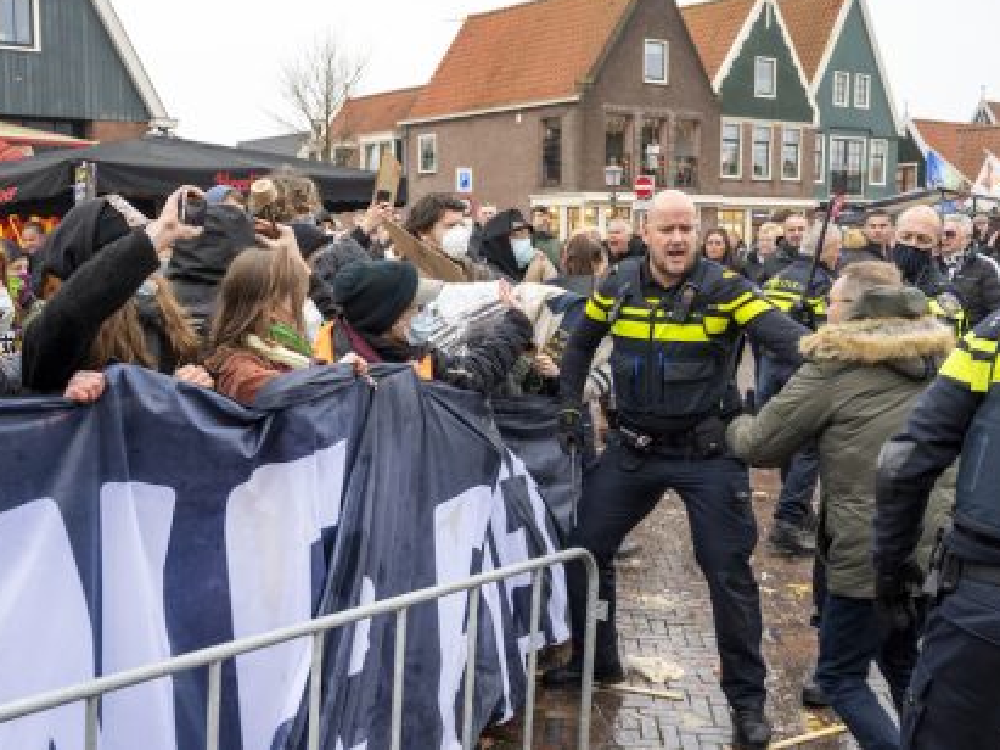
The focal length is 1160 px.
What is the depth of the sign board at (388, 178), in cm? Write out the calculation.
Edges: (391, 152), (384, 203)
True span ~ 34.9 cm
Span in pixels = sqrt((391 - 384)**2 + (203 - 152)**2) = 51 px
Distance = focal length * true span / span in pixels = 1160 * 34.9 / 51 = 793.8 cm
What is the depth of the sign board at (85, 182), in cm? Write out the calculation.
Edges: (84, 160), (84, 202)
True span ~ 32.1 cm
Span in pixels = 202 - 160 = 42 px
Distance = focal length * true span / span in pixels = 1160 * 32.1 / 42 = 886.6 cm
